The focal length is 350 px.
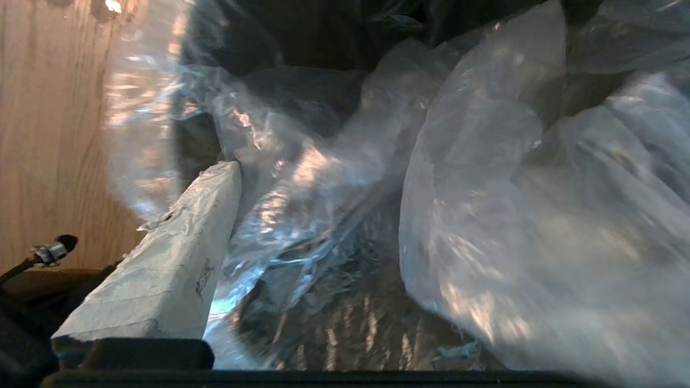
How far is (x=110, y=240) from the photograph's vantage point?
55.9 centimetres

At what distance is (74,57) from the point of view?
1.653 feet

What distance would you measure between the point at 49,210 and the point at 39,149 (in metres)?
0.105

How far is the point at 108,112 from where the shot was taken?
1.655ft

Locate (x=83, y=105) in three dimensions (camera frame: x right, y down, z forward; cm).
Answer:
(-39.3, -13.4, 51.8)

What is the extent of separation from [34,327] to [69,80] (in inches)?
14.02

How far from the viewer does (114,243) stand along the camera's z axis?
55.8 centimetres

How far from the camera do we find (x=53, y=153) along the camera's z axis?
556 millimetres

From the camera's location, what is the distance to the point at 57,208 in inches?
22.83

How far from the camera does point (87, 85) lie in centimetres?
50.7

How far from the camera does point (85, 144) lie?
1.746 feet

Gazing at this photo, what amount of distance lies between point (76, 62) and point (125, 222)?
24.6cm

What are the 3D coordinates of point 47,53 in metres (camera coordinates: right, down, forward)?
(-0.446, -0.213, 0.516)

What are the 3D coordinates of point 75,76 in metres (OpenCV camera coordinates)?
(-0.400, -0.176, 0.510)

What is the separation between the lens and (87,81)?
0.506 meters
